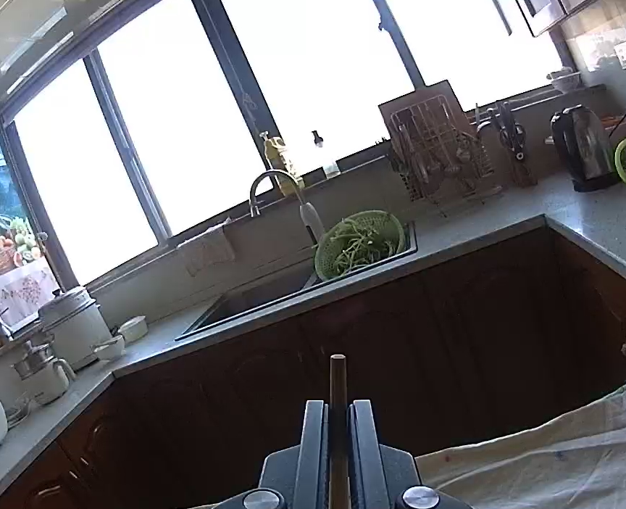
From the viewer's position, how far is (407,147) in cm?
141.4

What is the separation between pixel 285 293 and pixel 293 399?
0.382m

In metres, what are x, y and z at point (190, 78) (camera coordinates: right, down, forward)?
(-0.562, -0.815, 1.894)

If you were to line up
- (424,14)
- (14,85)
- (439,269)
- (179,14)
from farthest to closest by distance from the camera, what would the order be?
(14,85) > (179,14) > (424,14) > (439,269)

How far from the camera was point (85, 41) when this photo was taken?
1872 millimetres

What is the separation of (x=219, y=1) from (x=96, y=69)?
71.5 cm

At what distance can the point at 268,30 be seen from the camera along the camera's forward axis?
1.778 m

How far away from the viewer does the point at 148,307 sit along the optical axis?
1.963 meters

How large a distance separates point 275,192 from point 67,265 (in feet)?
4.346

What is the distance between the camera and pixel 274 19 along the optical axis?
175.9 centimetres

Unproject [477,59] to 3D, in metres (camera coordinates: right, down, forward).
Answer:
(0.660, -0.816, 1.621)

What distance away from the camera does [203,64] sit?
1.867 meters

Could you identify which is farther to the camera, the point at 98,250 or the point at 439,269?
the point at 98,250

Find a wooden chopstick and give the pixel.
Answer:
[338, 381]

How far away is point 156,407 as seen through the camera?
140.4 cm

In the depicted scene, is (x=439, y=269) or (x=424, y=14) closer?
(x=439, y=269)

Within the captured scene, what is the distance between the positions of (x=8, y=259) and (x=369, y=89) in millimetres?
1889

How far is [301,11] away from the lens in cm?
172.9
